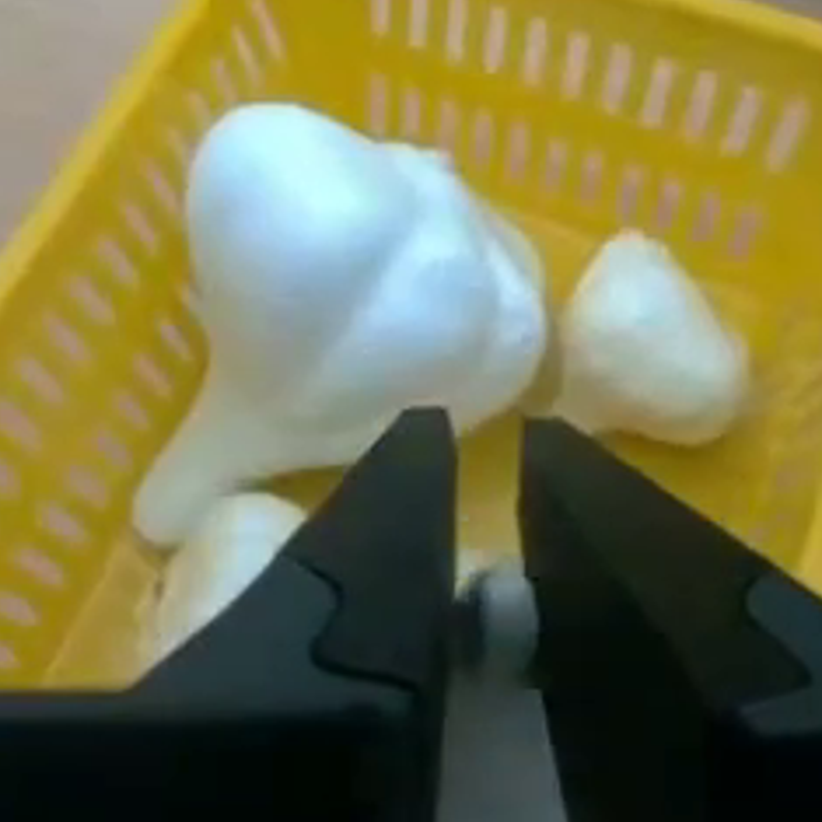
Someone directly behind the camera, looking where it looks, wants to face the garlic bulb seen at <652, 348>. Should they turn left or right?
(A) left
(B) right
(B) right
Dragging the yellow basket seen at <645, 103> to the left in the image: toward the centre or away from the centre?
(A) toward the centre
(B) away from the centre
(A) toward the centre
Moving the garlic bulb away from the photo's centre by pulling: which side is the puller on, left or right?
(A) left
(B) right
(B) right
